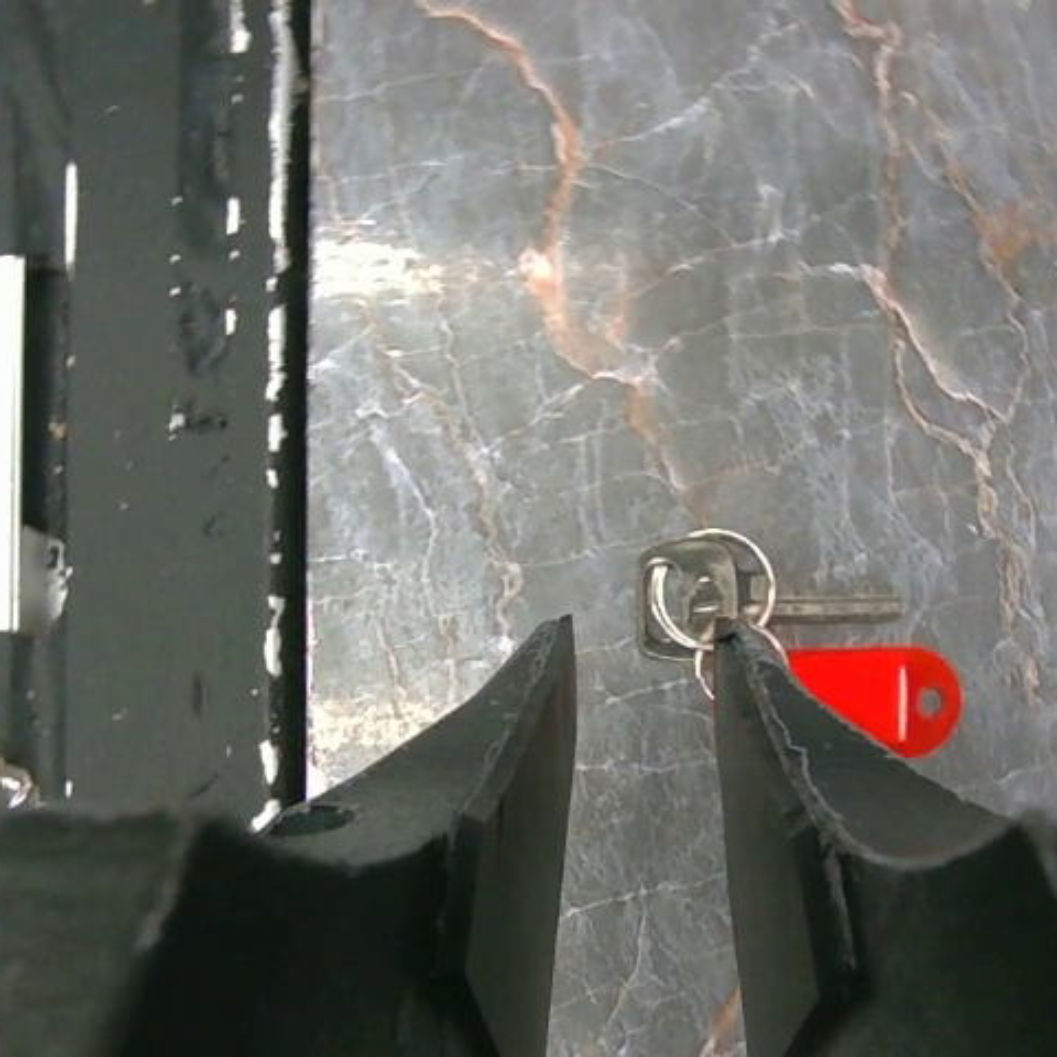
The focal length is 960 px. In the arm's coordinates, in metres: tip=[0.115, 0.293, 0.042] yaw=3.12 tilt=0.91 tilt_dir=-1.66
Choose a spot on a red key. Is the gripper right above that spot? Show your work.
Red key: at (888, 688)
Where the gripper would land: (630, 621)
Error right in the image ≈ 0.050 m
Error up in the image ≈ -0.013 m
Image right, in the arm's axes = (cos(yaw), sin(yaw)) = (cos(3.12), sin(3.12)) = (-1.000, 0.022)
Image up, in the arm's axes = (-sin(yaw), cos(yaw)) = (-0.022, -1.000)
Move = error right × image right + error up × image up = 0.050 × (-1.000, 0.022) + (-0.013) × (-0.022, -1.000) = (-0.050, 0.014) m
Goal = tip + move = (0.115, 0.293) + (-0.050, 0.014) = (0.065, 0.307) m
Distance to move = √((-0.050)² + 0.014²) = 0.052 m
Lined up (within 0.02 m)? 0.052 ≥ 0.02, so no
